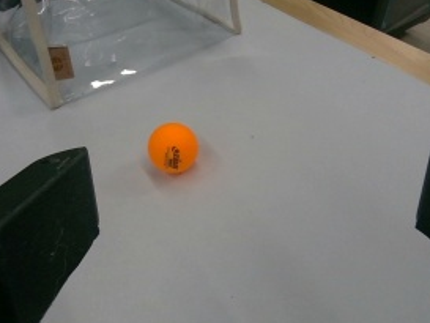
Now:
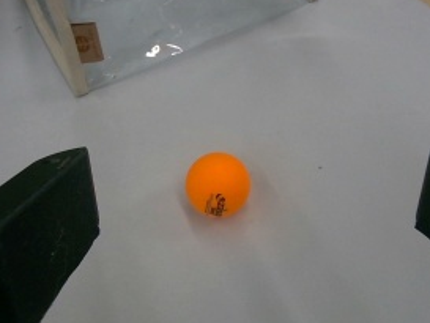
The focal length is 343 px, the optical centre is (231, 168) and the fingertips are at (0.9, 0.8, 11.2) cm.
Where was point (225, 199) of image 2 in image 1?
[179, 150]
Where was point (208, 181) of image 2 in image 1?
[165, 139]
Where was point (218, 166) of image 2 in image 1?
[172, 129]
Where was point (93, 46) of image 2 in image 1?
[66, 65]
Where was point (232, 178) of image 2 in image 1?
[183, 137]
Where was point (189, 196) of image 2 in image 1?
[151, 155]
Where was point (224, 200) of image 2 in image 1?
[178, 152]
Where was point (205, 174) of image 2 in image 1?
[162, 135]
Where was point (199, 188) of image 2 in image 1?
[158, 145]
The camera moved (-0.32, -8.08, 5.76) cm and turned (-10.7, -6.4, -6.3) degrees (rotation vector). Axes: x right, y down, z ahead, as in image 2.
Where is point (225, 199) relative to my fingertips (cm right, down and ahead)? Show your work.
Match in image 1: (179, 150)
Lens distortion: small
Corrected for the turn = (179, 150) rotated by (10.7, 6.4, 6.3) degrees = (223, 81)
Parallax in y = 81 - 199 = -118 px
Pixels from centre = 81 - 168 = -87 px
Depth = (focal length * move down - pixels from centre * move ahead) / parallax = (343 * (-8.08) - (-87) * 5.76) / (-118) = (-2771.44 - (-501.12)) / (-118) = -2270.32 / (-118) = 19.2 cm
Right of the camera = (x - centre x) * depth / focal length = (225 - 231) * 19.2 / 343 = -0.3 cm
Down from the camera = (y - centre y) * depth / focal length = (199 - 168) * 19.2 / 343 = 1.7 cm
Offset = (right, down, depth) - fingertips = (-0.3, 1.7, 19.2) - (0.9, 0.8, 11.2) = (-1.2, 0.9, 8.0) cm
Between the fingers? no
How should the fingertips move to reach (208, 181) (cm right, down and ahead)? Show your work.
Match in image 1: (165, 139)
Lens distortion: small
Corrected for the turn = (165, 139) rotated by (10.7, 6.4, 6.3) degrees = (210, 68)
Parallax in y = 68 - 181 = -113 px
Pixels from centre = 68 - 168 = -100 px
Depth = (focal length * move down - pixels from centre * move ahead) / parallax = (343 * (-8.08) - (-100) * 5.76) / (-113) = (-2771.44 - (-576)) / (-113) = -2195.44 / (-113) = 19.4 cm
Right of the camera = (x - centre x) * depth / focal length = (208 - 231) * 19.4 / 343 = -1.3 cm
Down from the camera = (y - centre y) * depth / focal length = (181 - 168) * 19.4 / 343 = 0.7 cm
Offset = (right, down, depth) - fingertips = (-1.3, 0.7, 19.4) - (0.9, 0.8, 11.2) = (-2.2, -0.1, 8.2) cm
Between the fingers? no
